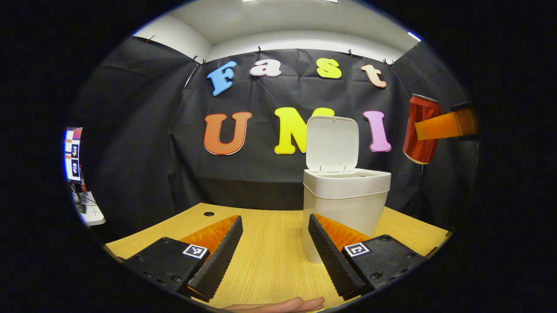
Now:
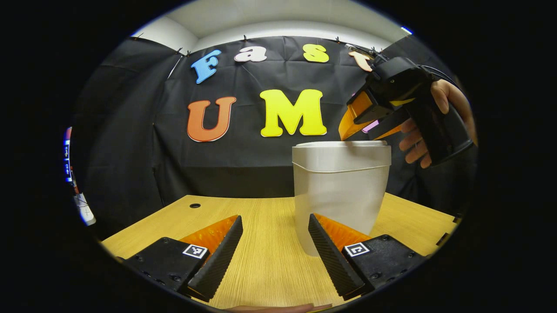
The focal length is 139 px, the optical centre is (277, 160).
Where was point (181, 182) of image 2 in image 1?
[196, 192]
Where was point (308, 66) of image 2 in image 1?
[321, 83]
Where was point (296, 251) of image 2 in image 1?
[300, 260]
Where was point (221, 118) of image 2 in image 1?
[237, 133]
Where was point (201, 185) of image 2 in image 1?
[216, 196]
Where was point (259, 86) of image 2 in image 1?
[274, 103]
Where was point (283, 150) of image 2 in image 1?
[294, 167]
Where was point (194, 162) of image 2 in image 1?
[210, 173]
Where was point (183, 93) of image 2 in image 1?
[200, 104]
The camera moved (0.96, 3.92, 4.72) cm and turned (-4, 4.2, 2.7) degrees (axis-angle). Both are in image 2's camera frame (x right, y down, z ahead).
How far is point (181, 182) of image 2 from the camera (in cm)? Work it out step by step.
In image 1: (196, 192)
Lens distortion: too large to triangulate
Depth: about 63.5 cm
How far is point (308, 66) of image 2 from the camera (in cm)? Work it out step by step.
In image 1: (321, 83)
Lens distortion: too large to triangulate
Depth: about 66.6 cm
